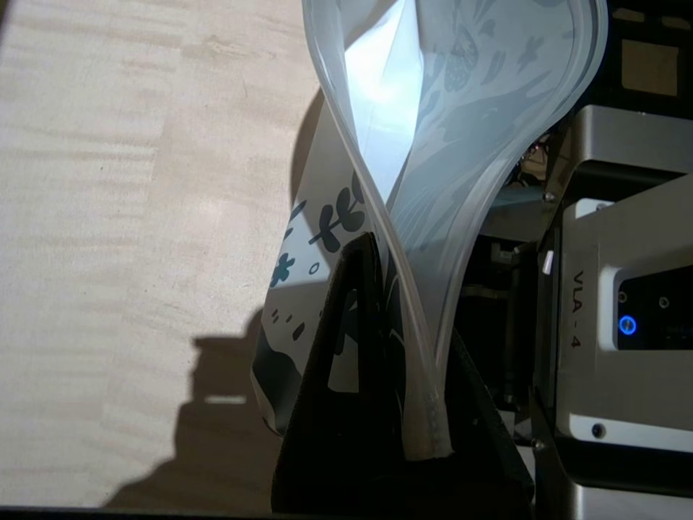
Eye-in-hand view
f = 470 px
Tell me which of the spot at pixel x=640, y=141 and the spot at pixel x=227, y=279 is more distant from the lens. Use a full sentence. Between the spot at pixel x=227, y=279 and the spot at pixel x=640, y=141, the one that lies farther from the camera is the spot at pixel x=640, y=141.
Guess how far the spot at pixel x=549, y=384 is from the lens. Use a full sentence. The distance from the camera to the spot at pixel x=549, y=384 is 0.395 m.
Of the spot at pixel x=632, y=217 and the spot at pixel x=202, y=209, which has the smaller depth? Use a full sentence. Between the spot at pixel x=632, y=217 and the spot at pixel x=202, y=209, the one that comes first in depth is the spot at pixel x=202, y=209.
Which is the closer of the two, the spot at pixel x=50, y=145 or the spot at pixel x=630, y=334? Use a full sentence. Comparing how far the spot at pixel x=50, y=145 and the spot at pixel x=630, y=334 are from the camera, the nearer is the spot at pixel x=50, y=145.
Distance, the spot at pixel x=640, y=141 to the spot at pixel x=630, y=334? Use a full sentence. Taking depth into account, the spot at pixel x=640, y=141 and the spot at pixel x=630, y=334 are 0.163 m apart.
